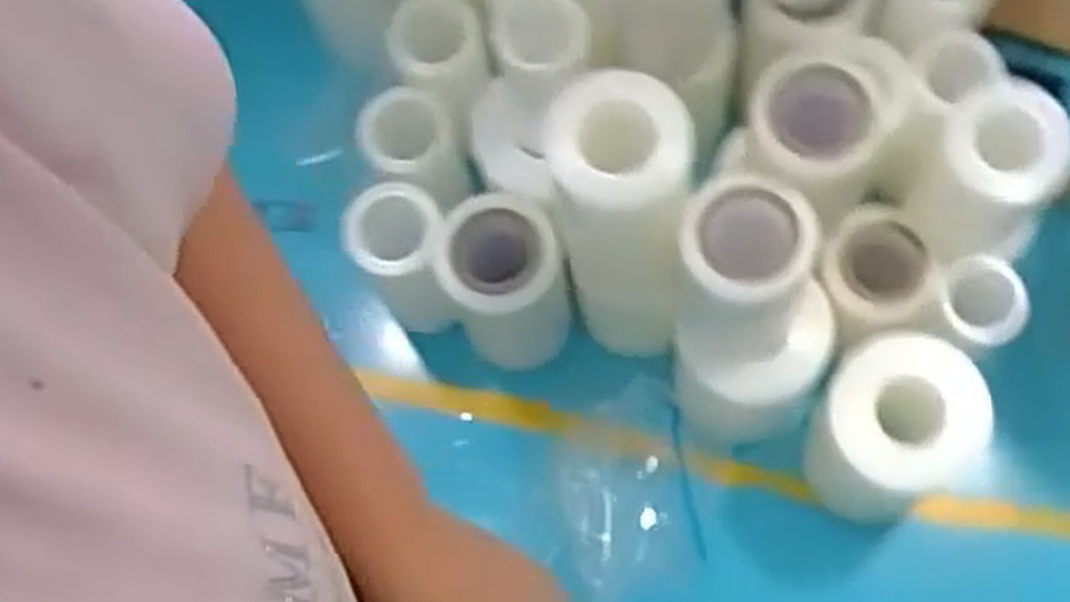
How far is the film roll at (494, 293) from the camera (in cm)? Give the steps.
Edges: (503, 193), (503, 371)
Physical size ≈ 21.2 cm
Size in the image = 371 - 193 = 178 px
Focal length ≈ 1160 px
Distance from the camera = focal length * physical size / size in the image = 1160 * 21.2 / 178 = 138.2 cm
